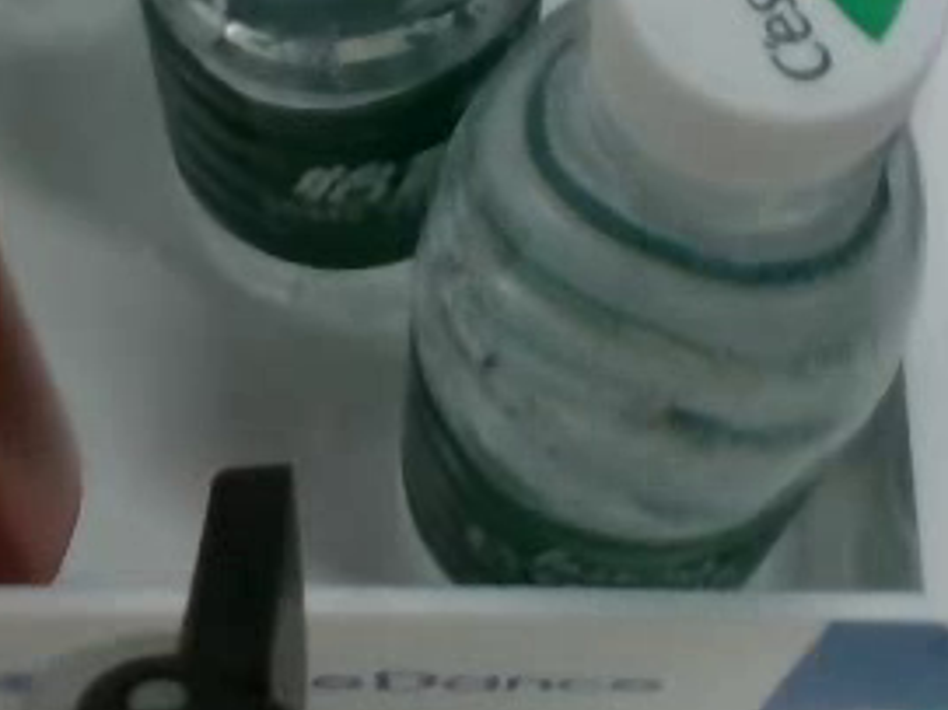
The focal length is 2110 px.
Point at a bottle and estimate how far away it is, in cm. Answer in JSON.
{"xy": [669, 271], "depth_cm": 21.5}
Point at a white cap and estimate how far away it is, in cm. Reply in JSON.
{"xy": [767, 15], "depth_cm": 18.5}
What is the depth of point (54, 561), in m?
0.335
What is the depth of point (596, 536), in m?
0.263
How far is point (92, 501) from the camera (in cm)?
35.6
